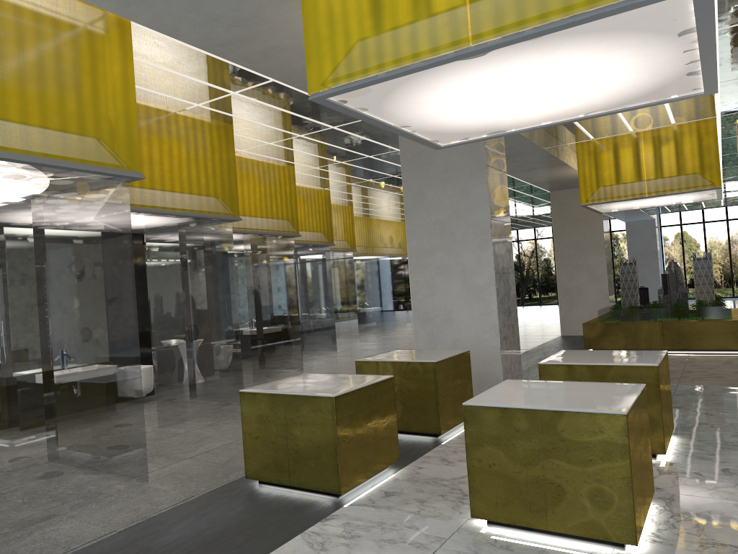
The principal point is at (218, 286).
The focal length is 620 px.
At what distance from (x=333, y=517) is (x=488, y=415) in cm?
184

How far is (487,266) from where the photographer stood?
11296mm

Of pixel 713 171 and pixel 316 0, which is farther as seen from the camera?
pixel 713 171

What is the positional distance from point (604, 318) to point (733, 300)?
28098mm

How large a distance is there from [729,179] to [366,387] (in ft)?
95.8

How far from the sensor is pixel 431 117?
22.9 ft

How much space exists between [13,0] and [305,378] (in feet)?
18.3

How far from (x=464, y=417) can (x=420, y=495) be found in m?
1.42

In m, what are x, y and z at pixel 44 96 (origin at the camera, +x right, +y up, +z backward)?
(-1.94, 2.11, -6.82)

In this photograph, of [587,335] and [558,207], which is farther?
[558,207]

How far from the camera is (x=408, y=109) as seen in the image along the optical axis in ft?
21.6

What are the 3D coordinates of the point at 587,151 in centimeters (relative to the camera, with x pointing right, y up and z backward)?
(1019, 372, -1704)

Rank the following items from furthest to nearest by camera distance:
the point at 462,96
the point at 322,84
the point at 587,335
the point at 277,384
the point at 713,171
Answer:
the point at 587,335, the point at 713,171, the point at 277,384, the point at 462,96, the point at 322,84

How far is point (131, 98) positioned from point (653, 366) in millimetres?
7076

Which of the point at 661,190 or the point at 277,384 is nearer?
the point at 277,384

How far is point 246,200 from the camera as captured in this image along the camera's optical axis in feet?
52.1

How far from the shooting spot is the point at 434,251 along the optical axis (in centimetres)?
1191

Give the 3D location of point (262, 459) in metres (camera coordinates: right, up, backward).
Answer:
(0.50, -2.01, -7.18)

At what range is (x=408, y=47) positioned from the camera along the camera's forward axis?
530 centimetres

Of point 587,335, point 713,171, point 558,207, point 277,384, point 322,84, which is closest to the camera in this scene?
point 322,84

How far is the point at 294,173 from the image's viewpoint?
17.8 metres

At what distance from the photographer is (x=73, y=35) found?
23.6 feet

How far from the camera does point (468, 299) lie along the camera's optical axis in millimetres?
11526
